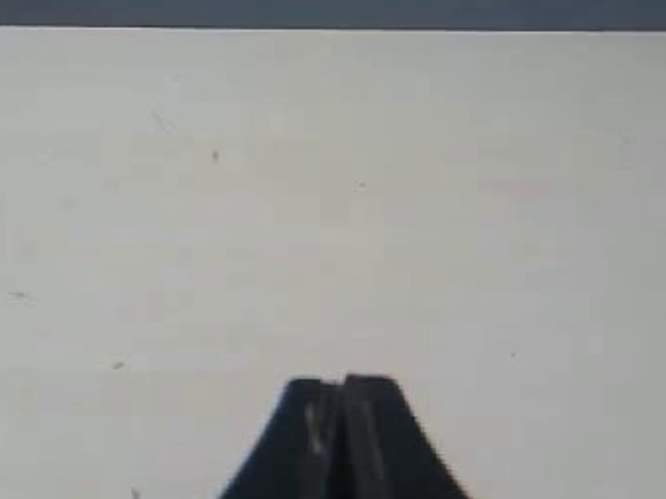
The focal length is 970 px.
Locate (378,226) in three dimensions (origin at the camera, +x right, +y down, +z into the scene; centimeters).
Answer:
(2.2, -1.1, 47.8)

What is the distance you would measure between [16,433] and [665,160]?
36.0cm

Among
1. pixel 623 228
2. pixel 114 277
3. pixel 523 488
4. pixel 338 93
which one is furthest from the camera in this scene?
pixel 338 93

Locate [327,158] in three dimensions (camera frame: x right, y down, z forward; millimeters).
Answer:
(-3, -51, 532)

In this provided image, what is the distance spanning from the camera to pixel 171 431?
36.9 cm

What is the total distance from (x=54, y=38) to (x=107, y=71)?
0.070 m

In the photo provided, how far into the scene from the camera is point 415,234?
18.58 inches

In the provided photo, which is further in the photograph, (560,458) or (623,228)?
(623,228)

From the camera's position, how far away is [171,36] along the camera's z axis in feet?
2.182

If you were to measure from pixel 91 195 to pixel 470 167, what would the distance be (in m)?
0.201

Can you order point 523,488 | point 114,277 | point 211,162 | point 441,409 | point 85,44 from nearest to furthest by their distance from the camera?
1. point 523,488
2. point 441,409
3. point 114,277
4. point 211,162
5. point 85,44

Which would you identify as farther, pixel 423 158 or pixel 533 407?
pixel 423 158

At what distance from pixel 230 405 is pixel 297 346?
41 mm

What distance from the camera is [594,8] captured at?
926 mm

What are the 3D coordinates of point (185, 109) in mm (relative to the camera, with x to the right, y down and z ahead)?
(-89, -85, 580)

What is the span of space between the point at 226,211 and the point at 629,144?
0.760 feet

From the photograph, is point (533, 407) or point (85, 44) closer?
point (533, 407)

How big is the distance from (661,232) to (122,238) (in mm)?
262

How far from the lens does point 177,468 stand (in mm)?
355

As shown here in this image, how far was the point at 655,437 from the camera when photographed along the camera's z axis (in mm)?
366

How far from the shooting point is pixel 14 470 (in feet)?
1.164

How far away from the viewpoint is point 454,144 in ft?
1.785

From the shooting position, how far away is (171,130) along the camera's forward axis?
0.557 meters
